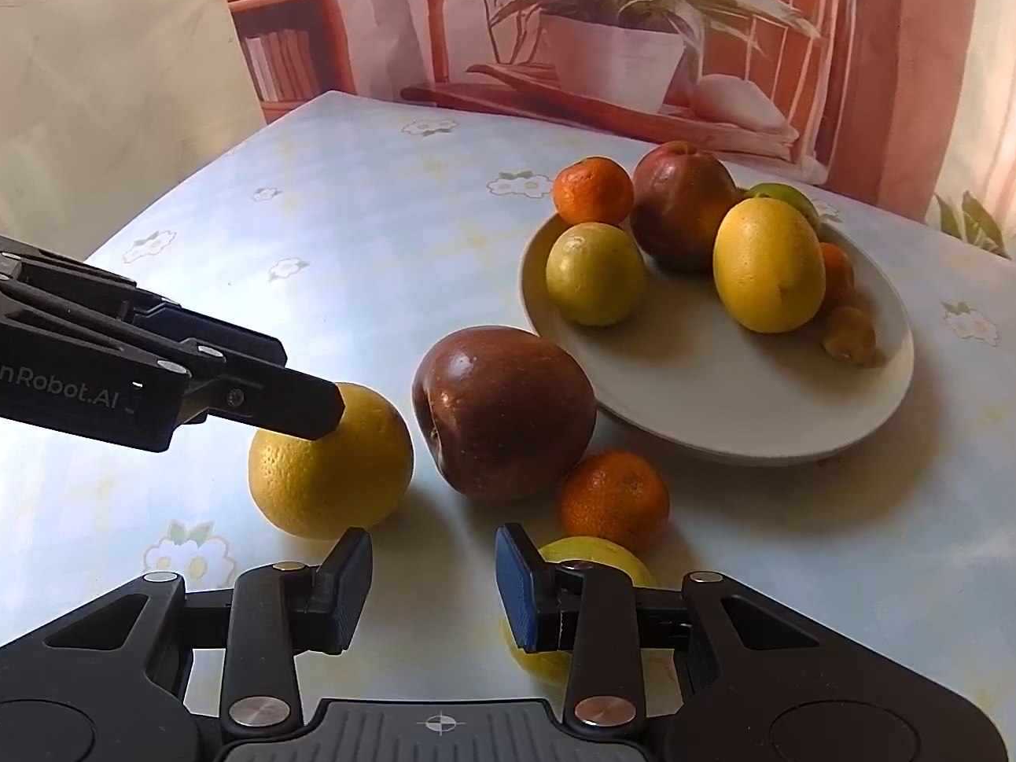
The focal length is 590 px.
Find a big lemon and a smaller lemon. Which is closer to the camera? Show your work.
Big lemon: pixel (349, 478), depth ≈ 18.3 cm
Smaller lemon: pixel (594, 276), depth ≈ 25.2 cm
Comparison: 18.3 < 25.2
Answer: big lemon
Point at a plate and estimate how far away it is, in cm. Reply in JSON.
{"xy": [681, 372], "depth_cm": 24.7}
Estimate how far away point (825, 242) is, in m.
0.267
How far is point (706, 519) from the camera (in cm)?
20.4
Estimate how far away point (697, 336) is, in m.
0.259
